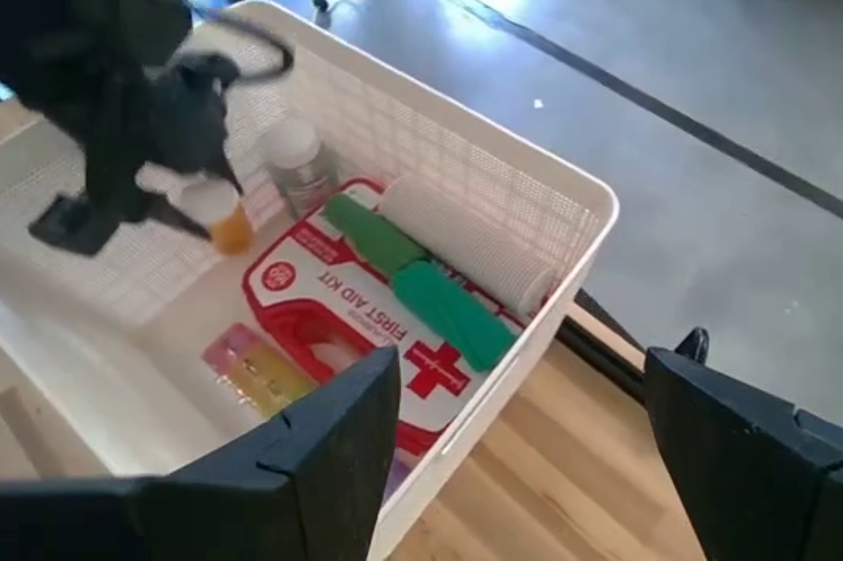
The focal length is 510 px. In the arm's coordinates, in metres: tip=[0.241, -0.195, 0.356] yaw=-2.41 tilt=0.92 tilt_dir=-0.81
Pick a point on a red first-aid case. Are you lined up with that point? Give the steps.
Red first-aid case: at (323, 302)
Going straight down, the gripper lands at: (515, 535)
Error right in the image ≈ -0.162 m
Error up in the image ≈ 0.175 m
Image right, in the arm's axes = (cos(yaw), sin(yaw)) = (cos(-2.41), sin(-2.41)) = (-0.744, -0.668)
Image up, in the arm's axes = (-sin(yaw), cos(yaw)) = (0.668, -0.744)
Move = error right · image right + error up · image up = -0.162 · (-0.744, -0.668) + 0.175 · (0.668, -0.744) = (0.237, -0.022) m
New position = tip + move = (0.241, -0.195) + (0.237, -0.022) = (0.478, -0.217) m
Length of the move = √(0.237² + (-0.022)²) = 0.238 m
Lined up (within 0.02 m)? 0.238 ≥ 0.02, so no
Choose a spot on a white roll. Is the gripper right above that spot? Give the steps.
White roll: at (466, 241)
Going straight down, the gripper lands at: (515, 535)
Error right in the image ≈ -0.035 m
Error up in the image ≈ 0.209 m
Image right, in the arm's axes = (cos(yaw), sin(yaw)) = (cos(-2.41), sin(-2.41)) = (-0.744, -0.668)
Image up, in the arm's axes = (-sin(yaw), cos(yaw)) = (0.668, -0.744)
Move = error right · image right + error up · image up = -0.035 · (-0.744, -0.668) + 0.209 · (0.668, -0.744) = (0.166, -0.132) m
New position = tip + move = (0.241, -0.195) + (0.166, -0.132) = (0.407, -0.327) m
Length of the move = √(0.166² + (-0.132)²) = 0.212 m
Lined up (within 0.02 m)? 0.212 ≥ 0.02, so no
